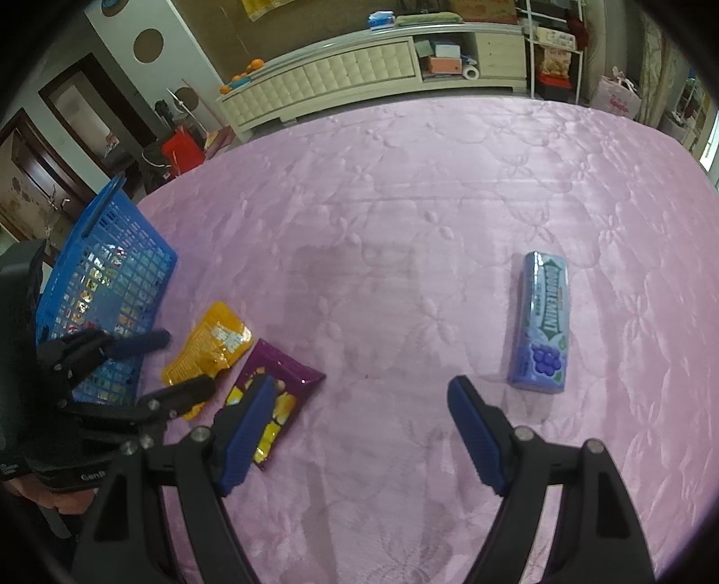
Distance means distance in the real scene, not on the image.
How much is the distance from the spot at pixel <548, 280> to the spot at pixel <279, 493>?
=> 7.9in
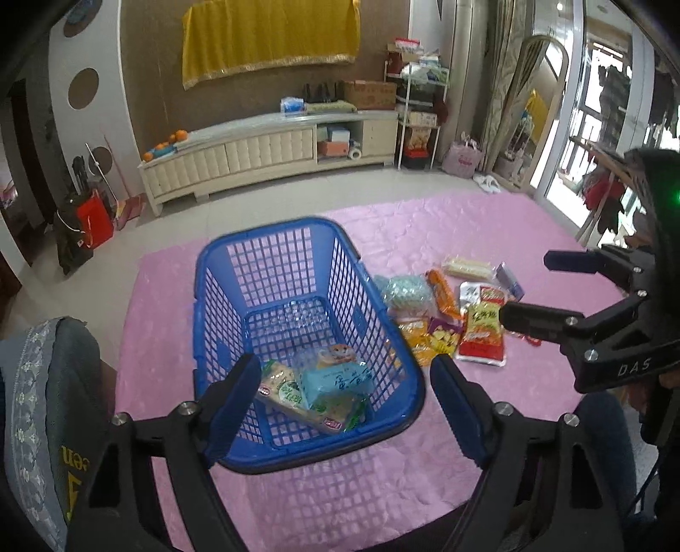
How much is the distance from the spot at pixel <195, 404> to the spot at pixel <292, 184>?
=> 63.0in
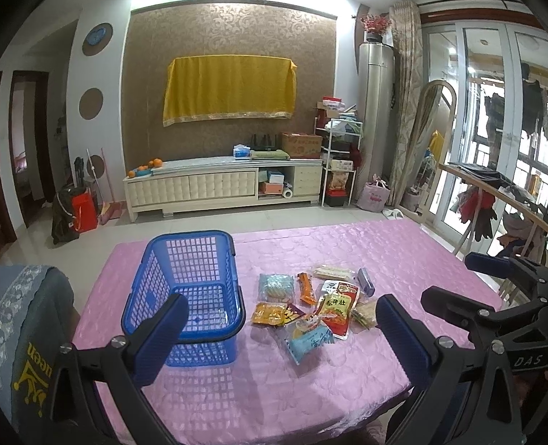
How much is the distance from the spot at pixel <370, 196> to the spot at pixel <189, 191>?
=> 61.3in
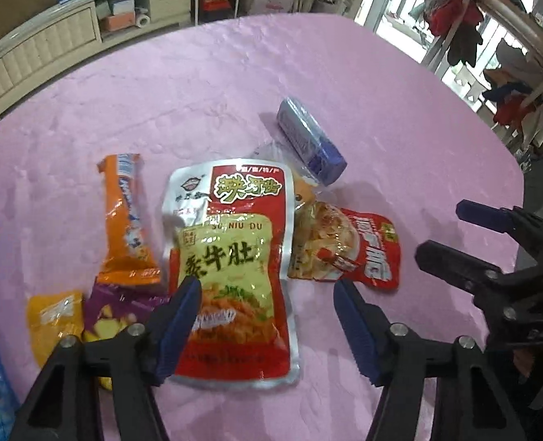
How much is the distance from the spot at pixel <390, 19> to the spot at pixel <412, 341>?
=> 96.0in
